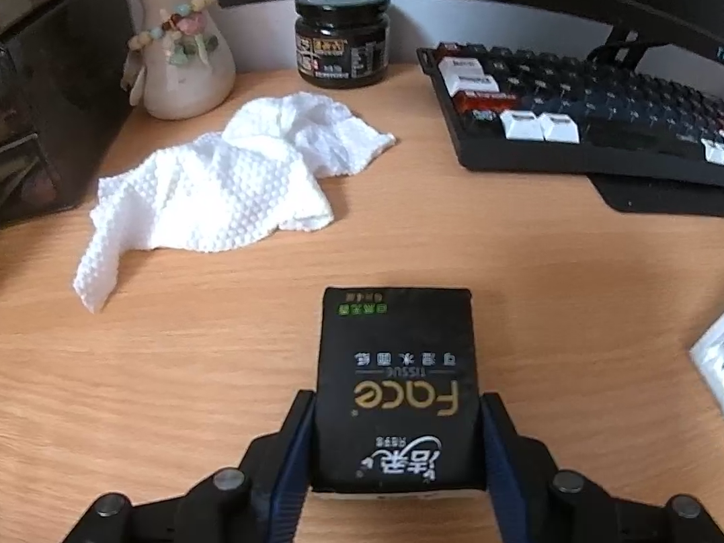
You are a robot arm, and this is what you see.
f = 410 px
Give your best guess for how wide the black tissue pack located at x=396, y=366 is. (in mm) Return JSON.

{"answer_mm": 45}

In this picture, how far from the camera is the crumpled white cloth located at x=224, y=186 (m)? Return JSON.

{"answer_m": 0.161}

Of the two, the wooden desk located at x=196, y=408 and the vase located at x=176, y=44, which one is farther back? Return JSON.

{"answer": "vase"}

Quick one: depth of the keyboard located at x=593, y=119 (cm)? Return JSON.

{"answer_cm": 21.2}

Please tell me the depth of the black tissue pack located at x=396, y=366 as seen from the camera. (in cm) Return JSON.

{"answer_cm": 11.2}

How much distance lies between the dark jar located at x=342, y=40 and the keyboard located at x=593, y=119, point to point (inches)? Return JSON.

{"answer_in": 6.4}

